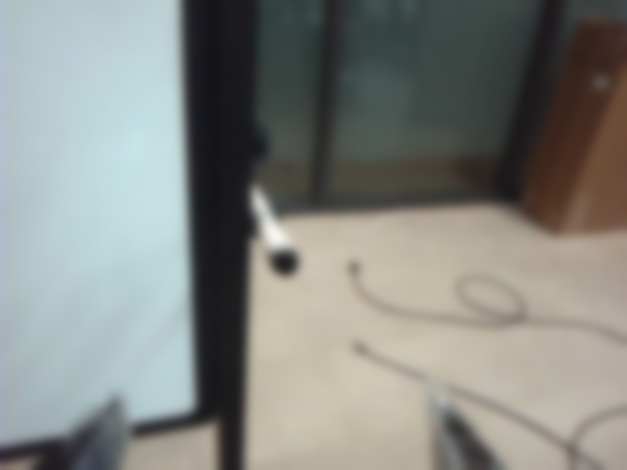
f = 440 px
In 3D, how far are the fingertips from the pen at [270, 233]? 16.1 cm.
